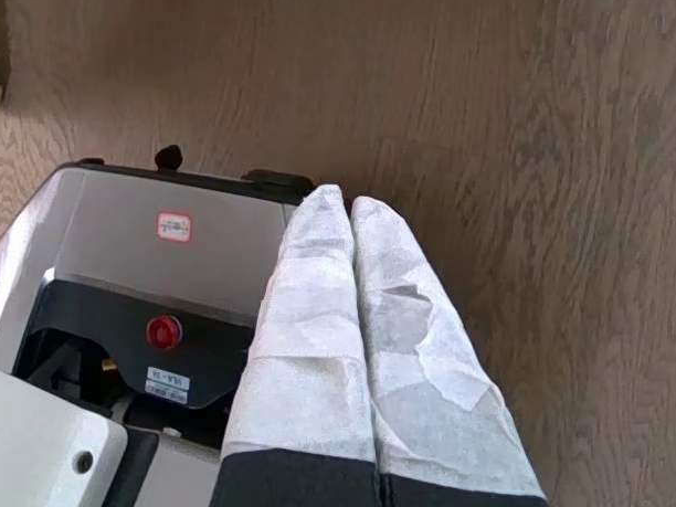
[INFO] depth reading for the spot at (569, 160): 68.6 centimetres.
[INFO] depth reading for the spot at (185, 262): 55.6 centimetres.
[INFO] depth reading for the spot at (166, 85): 83.3 centimetres.
